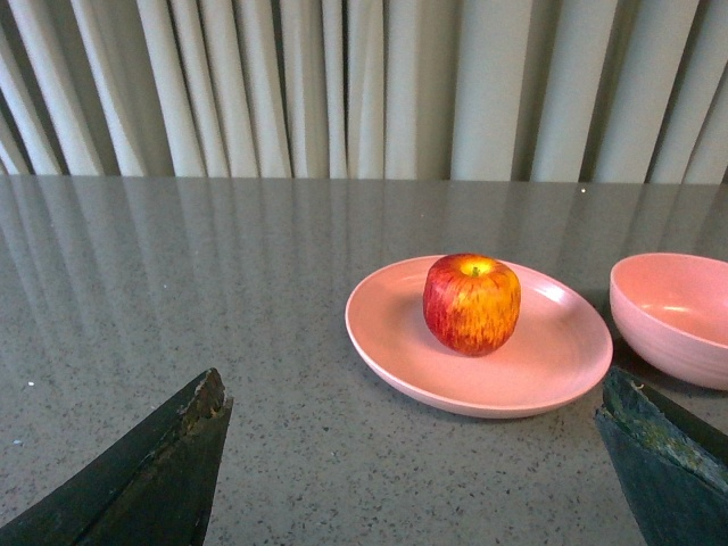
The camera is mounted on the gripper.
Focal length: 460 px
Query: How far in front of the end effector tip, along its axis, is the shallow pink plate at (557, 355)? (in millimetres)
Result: 185 mm from the fingertips.
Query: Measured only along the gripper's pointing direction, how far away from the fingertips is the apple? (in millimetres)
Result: Approx. 180 mm.
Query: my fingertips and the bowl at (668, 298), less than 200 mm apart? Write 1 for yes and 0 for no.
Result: 0
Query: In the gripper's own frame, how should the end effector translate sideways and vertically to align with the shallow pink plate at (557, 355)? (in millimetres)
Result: Move the gripper 136 mm to the right and 148 mm down.
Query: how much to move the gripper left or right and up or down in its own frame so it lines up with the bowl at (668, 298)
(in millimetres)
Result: In the gripper frame, pointing the fingers straight at the bowl at (668, 298) calls for a shift of 249 mm to the right and 134 mm down.
